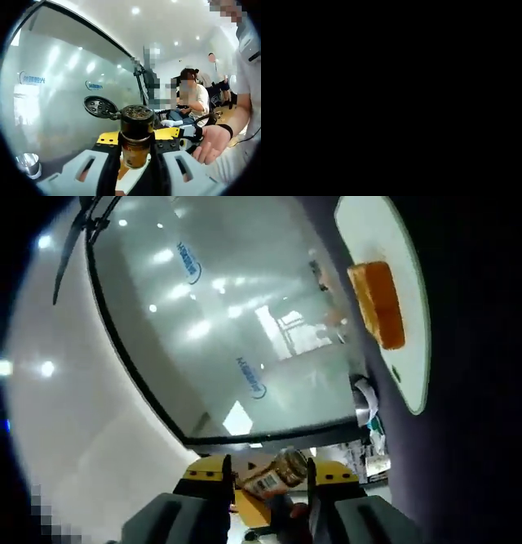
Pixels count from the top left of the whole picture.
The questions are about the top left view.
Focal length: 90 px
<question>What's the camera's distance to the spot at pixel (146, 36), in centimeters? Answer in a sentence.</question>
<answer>The camera sees the spot at pixel (146, 36) at a depth of 156.0 cm.</answer>
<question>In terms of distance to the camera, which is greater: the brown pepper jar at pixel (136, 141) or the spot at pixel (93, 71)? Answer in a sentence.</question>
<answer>Of the brown pepper jar at pixel (136, 141) and the spot at pixel (93, 71), the one farther from the camera is the spot at pixel (93, 71).</answer>
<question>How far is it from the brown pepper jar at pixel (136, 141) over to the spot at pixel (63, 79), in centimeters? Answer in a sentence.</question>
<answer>From the brown pepper jar at pixel (136, 141) to the spot at pixel (63, 79) it is 71.2 cm.</answer>
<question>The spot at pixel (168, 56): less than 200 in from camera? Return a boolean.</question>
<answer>True</answer>
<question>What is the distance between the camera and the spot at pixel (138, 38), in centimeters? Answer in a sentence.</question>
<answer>From the lens, the spot at pixel (138, 38) is about 156.2 cm away.</answer>
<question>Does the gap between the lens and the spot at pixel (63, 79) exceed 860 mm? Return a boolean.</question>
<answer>False</answer>
